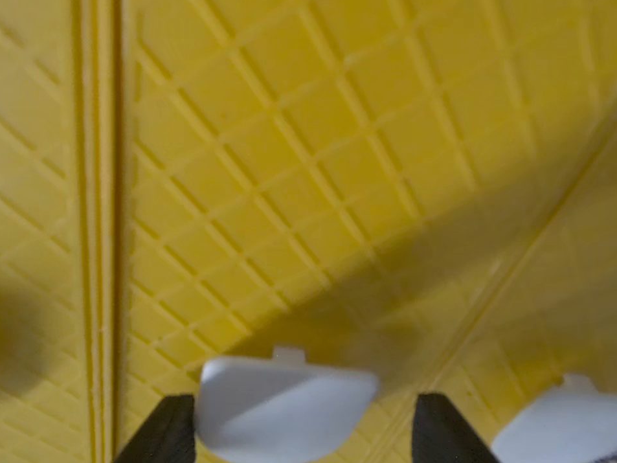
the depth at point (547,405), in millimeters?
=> roughly 108mm
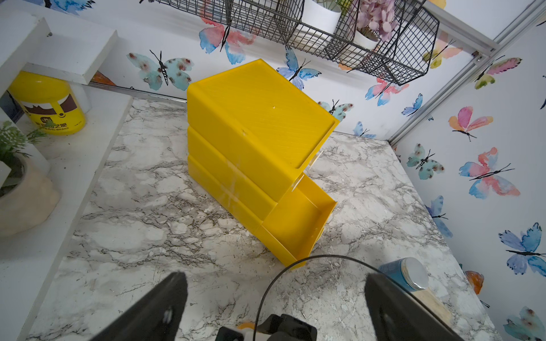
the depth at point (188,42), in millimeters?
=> roughly 478mm
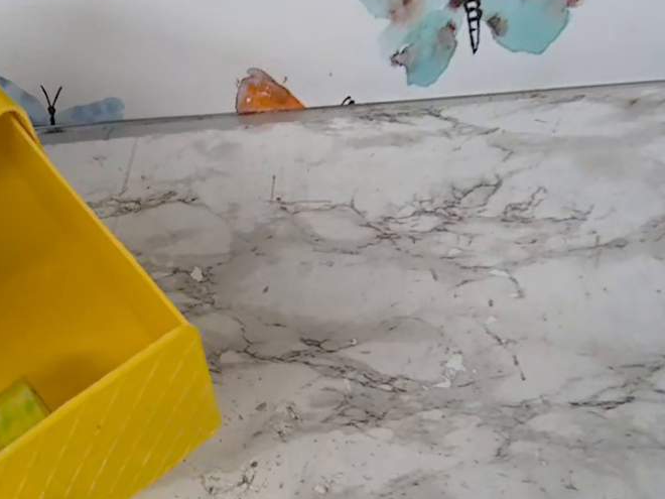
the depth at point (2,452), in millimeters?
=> roughly 168mm
